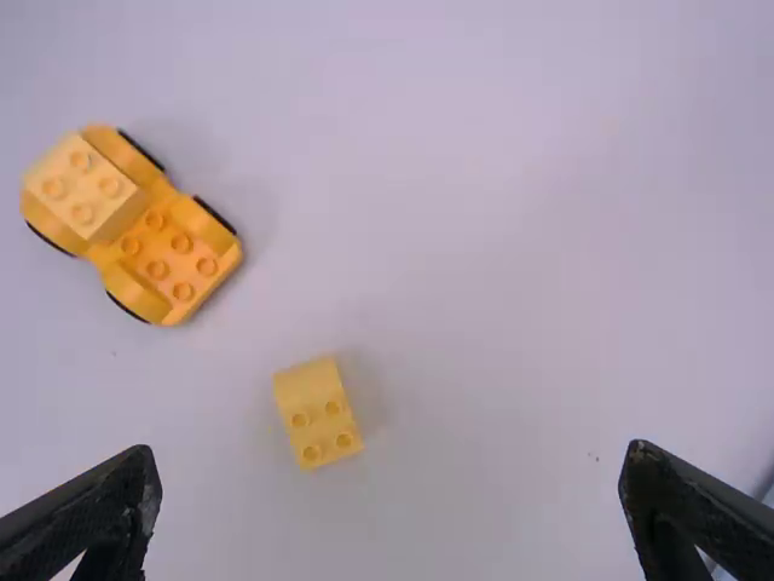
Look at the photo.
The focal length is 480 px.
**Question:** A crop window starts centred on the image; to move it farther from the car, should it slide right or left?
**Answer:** right

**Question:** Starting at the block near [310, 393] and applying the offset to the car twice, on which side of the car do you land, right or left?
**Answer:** left

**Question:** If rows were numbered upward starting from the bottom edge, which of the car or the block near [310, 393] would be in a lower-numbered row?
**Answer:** the block

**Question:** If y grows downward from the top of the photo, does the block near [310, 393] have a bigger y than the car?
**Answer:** yes

